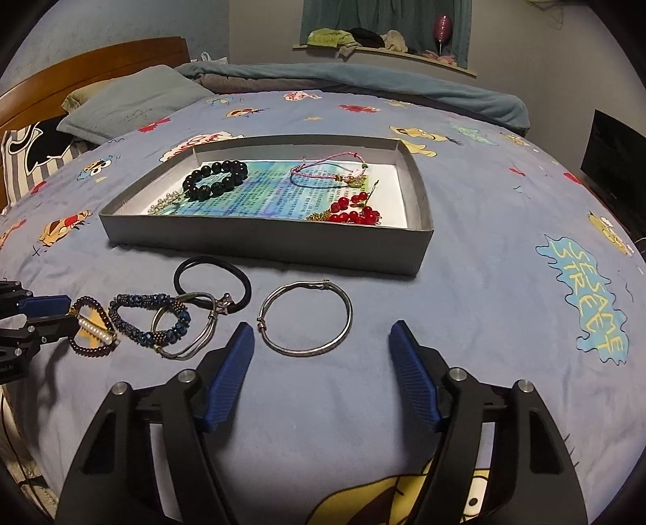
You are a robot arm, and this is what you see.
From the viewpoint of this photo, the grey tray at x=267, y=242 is 15.1 cm away.
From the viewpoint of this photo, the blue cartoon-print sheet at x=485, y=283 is 14.4 cm away.
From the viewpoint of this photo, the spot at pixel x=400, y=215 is 19.9 cm away.
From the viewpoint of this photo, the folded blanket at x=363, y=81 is 86.6 cm away.
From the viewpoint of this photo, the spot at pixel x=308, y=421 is 9.0 cm away.
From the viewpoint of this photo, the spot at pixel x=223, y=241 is 15.7 cm away.
